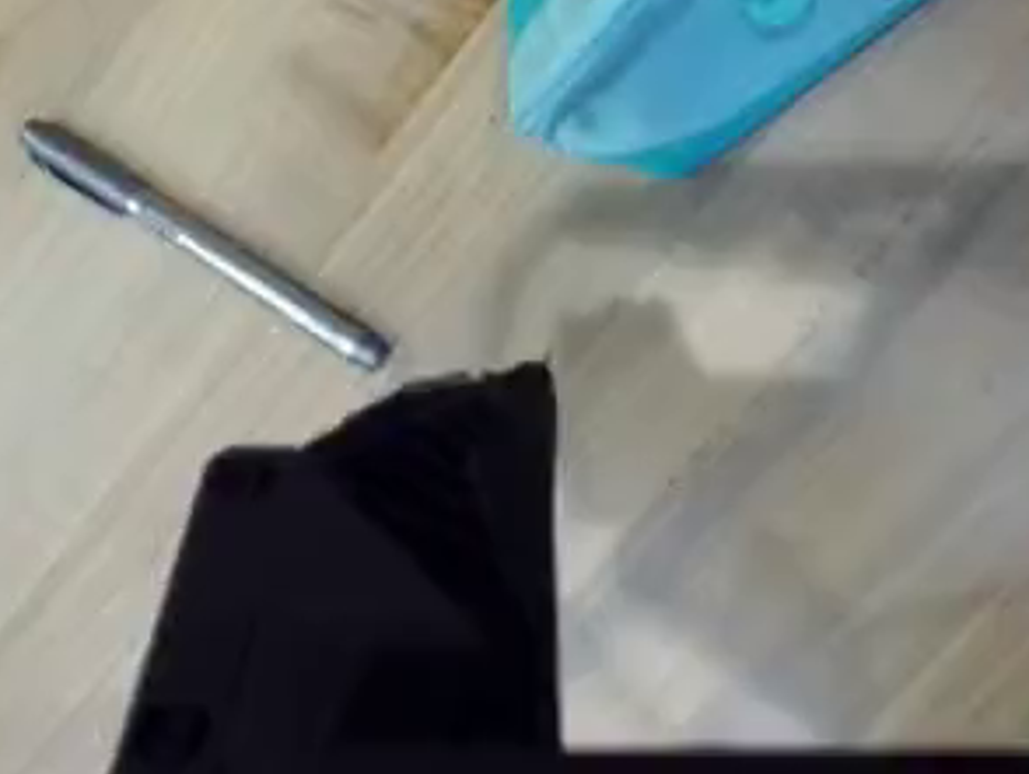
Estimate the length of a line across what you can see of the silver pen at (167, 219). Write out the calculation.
Actual span ≈ 14.3 cm
Opposite edges: (22, 128), (387, 357)
Span in the image = √((387 − 22)² + (357 − 128)²) = 431 px
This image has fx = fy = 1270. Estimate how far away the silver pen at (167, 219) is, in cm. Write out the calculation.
Depth = focal length × actual span / span in the image = 1270 × 14.3 / 431 = 42.1 cm
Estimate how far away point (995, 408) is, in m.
0.374
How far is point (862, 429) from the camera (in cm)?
38.1
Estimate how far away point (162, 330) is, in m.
0.420
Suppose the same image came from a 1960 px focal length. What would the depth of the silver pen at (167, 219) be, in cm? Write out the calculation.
Depth = focal length × actual span / span in the image = 1960 × 14.3 / 431 = 65.0 cm
